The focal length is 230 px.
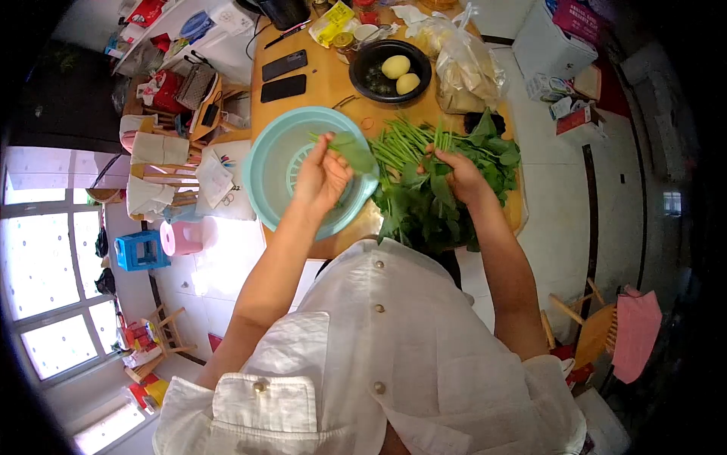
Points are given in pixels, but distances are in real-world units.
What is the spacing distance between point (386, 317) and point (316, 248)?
1.423 ft

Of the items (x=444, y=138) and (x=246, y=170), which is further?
(x=246, y=170)

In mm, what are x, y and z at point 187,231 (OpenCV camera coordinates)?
(-1370, 78, 1564)

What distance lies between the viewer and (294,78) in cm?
61.9

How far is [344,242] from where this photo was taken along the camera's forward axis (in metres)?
0.623

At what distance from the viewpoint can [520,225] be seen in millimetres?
526

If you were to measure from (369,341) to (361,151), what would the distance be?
241mm

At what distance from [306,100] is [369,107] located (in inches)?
7.52

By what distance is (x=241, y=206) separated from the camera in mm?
1012

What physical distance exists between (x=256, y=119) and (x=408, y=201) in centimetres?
55.8

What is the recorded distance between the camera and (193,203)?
1.031m

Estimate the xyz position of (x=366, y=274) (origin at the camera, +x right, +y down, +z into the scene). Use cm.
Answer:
(1.6, 6.4, 28.2)

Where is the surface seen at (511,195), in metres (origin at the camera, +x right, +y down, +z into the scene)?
(0.419, -0.070, 0.511)

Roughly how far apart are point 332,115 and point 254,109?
1.139 ft

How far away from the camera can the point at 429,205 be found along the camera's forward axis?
0.453 m

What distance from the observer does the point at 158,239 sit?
5.428 ft

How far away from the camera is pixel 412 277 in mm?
275

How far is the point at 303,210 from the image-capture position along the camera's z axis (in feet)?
1.052

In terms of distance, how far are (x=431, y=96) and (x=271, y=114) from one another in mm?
474
